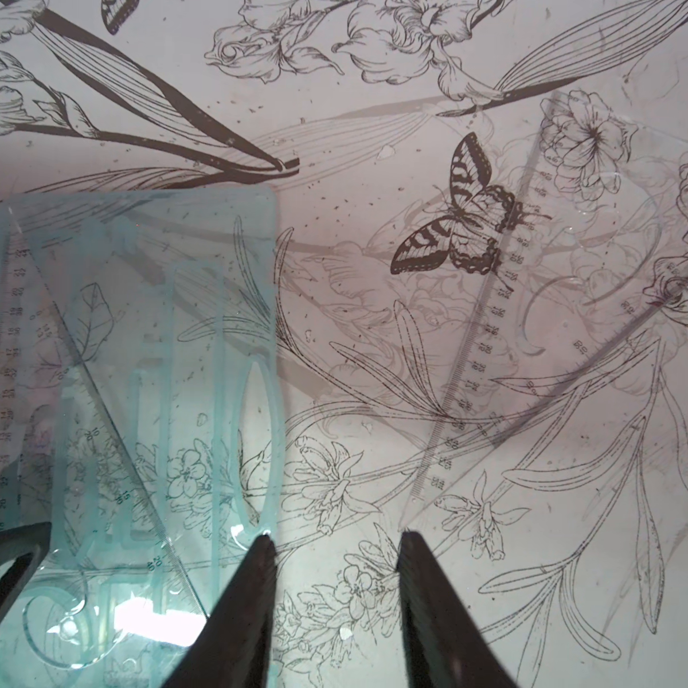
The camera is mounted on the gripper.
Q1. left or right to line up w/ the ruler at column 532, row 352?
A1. Right.

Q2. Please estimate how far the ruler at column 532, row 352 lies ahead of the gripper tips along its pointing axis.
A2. About 4.7in.

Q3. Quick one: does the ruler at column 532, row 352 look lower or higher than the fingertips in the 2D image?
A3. Higher.

